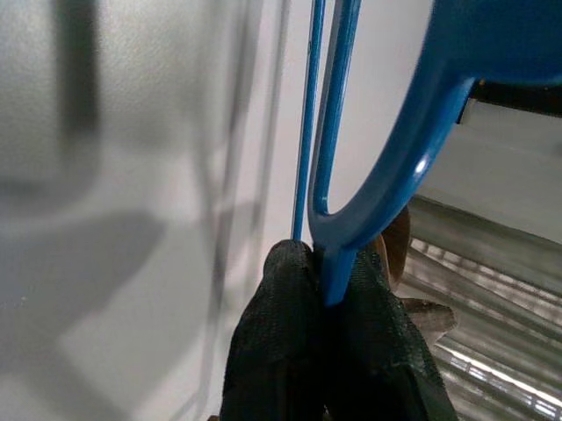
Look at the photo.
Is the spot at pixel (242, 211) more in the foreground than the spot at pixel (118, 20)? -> No.
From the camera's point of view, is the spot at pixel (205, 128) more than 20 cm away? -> No.
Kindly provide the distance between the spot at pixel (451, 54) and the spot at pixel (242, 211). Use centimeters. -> 10.6
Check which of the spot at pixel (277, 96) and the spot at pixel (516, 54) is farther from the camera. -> spot at pixel (277, 96)
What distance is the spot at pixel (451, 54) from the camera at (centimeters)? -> 5.6
